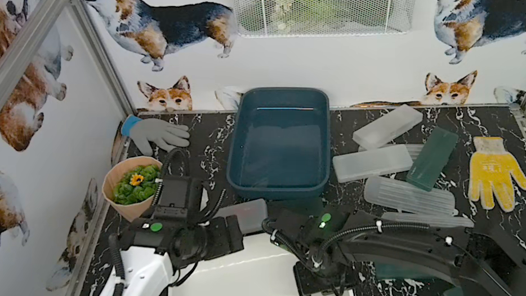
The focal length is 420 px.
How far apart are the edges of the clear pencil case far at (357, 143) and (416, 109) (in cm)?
22.2
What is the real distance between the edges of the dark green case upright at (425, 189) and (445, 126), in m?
0.198
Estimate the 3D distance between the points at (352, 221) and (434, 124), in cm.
67.5
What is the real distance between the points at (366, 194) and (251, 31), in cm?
47.3
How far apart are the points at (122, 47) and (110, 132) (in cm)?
25.6
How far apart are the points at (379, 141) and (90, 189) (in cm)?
75.0
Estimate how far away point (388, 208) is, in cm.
102.7
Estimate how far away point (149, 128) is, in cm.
118.9
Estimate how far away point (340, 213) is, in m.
0.646
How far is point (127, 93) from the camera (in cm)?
122.1
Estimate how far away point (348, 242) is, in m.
0.597
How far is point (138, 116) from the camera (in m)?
1.247
